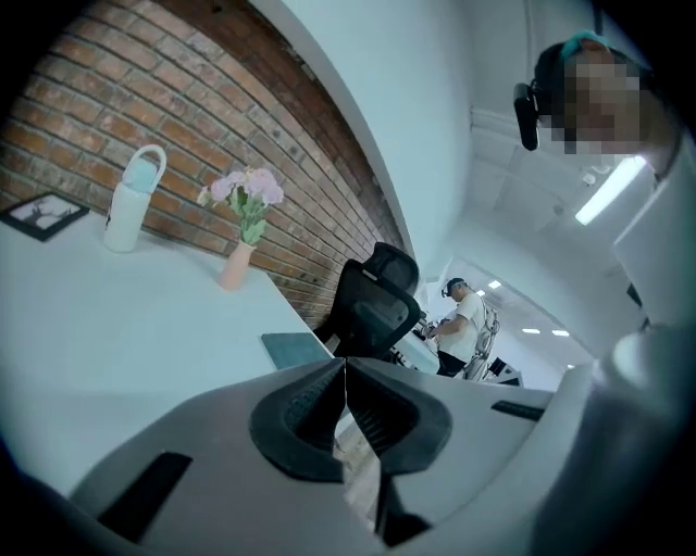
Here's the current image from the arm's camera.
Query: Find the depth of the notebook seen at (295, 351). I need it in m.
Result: I'd estimate 0.331 metres.
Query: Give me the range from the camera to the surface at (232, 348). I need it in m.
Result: 0.231 metres from the camera.
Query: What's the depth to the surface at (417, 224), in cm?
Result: It's about 118.8 centimetres away.
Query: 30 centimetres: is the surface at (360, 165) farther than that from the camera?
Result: Yes
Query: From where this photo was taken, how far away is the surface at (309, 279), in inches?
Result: I'd estimate 34.6 inches.
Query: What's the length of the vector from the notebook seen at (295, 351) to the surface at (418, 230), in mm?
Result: About 1316 millimetres apart.
